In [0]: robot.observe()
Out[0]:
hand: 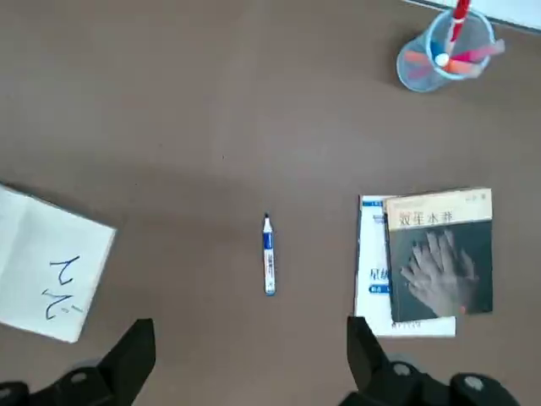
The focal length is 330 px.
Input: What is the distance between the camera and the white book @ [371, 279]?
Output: The white book @ [371, 279] sits about 21 inches away.
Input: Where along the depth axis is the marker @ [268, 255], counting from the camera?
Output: Its depth is about 21 inches.
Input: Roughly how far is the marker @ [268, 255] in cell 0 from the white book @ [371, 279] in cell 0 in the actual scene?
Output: About 7 inches.
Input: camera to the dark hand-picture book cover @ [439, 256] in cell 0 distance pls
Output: Roughly 21 inches.
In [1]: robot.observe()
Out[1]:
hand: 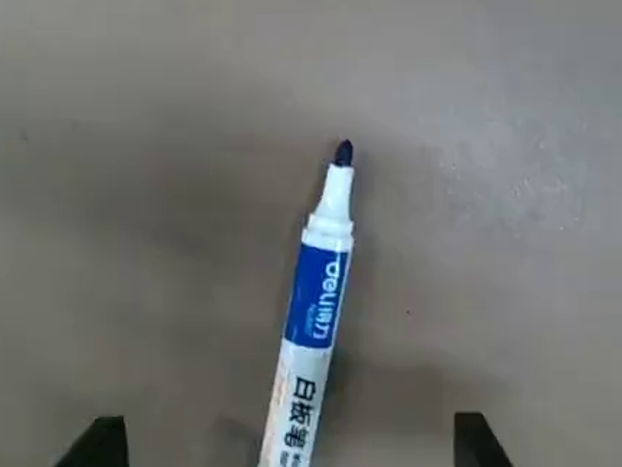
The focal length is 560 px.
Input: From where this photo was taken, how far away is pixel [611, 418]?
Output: That's 6 inches.
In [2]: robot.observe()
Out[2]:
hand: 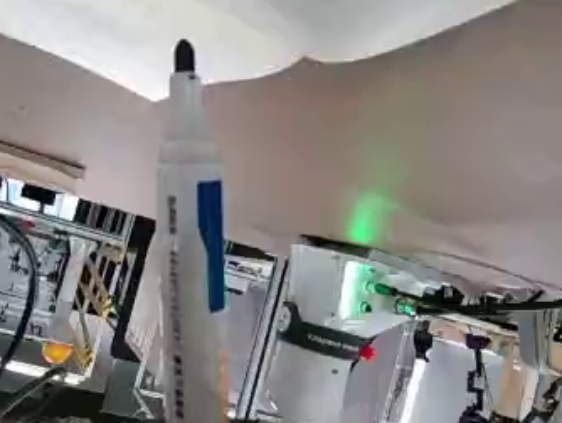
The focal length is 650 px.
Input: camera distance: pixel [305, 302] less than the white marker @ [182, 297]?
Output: no
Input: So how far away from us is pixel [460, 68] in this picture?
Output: Roughly 9 inches from the viewpoint.
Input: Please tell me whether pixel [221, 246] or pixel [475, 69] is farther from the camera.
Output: Pixel [475, 69] is further.
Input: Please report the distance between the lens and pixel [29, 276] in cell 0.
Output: Roughly 21 inches from the viewpoint.
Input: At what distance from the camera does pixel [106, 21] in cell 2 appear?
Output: Roughly 9 inches from the viewpoint.
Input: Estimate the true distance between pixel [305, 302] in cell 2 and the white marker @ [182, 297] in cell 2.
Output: Somewhere around 30 inches.
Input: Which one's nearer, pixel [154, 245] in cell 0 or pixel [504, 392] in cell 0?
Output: Pixel [504, 392] in cell 0 is closest.
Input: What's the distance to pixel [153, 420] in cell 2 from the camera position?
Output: The camera is 6 inches from pixel [153, 420] in cell 2.
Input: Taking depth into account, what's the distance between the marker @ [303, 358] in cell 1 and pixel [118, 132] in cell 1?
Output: I'd say 3 inches.
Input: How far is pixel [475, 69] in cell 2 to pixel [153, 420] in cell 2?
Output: That's roughly 6 inches.
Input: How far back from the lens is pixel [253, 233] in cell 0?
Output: The camera is 21 inches from pixel [253, 233] in cell 0.
